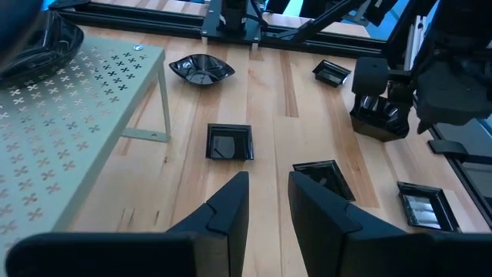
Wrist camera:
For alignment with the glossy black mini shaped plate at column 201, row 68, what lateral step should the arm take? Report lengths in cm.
Estimate: 9.2 cm to the left.
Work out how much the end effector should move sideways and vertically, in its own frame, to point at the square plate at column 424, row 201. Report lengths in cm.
The gripper should go 22.1 cm to the right and 12.9 cm down.
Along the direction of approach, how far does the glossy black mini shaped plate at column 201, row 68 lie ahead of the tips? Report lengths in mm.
Around 349 mm to go.
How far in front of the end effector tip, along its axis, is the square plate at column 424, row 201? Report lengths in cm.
Roughly 18.1 cm ahead of the tips.
